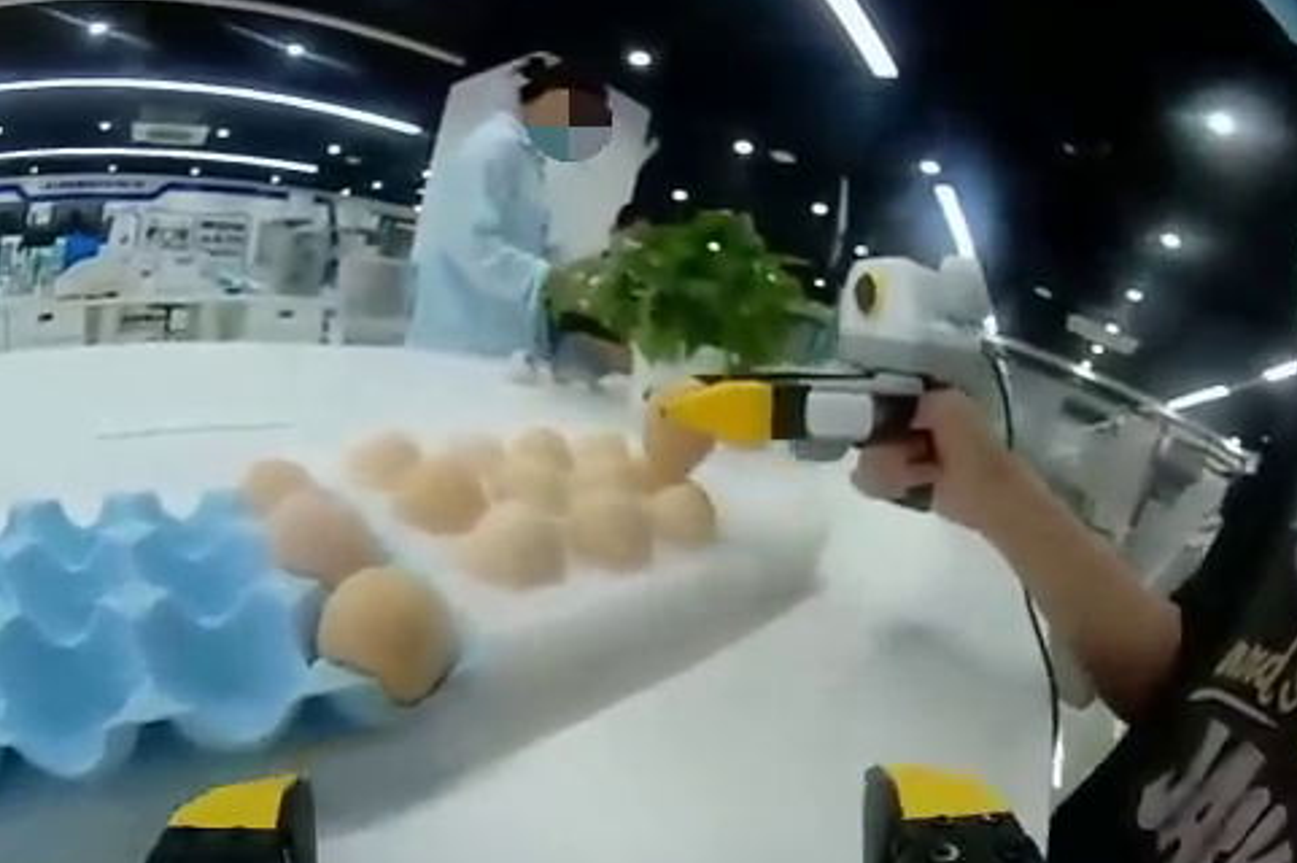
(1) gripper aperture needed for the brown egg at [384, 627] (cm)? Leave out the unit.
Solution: 3.8
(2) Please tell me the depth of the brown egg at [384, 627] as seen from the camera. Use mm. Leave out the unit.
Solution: 141
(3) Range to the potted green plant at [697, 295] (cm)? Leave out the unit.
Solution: 72.3
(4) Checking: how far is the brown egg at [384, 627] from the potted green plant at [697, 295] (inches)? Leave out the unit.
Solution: 27.6
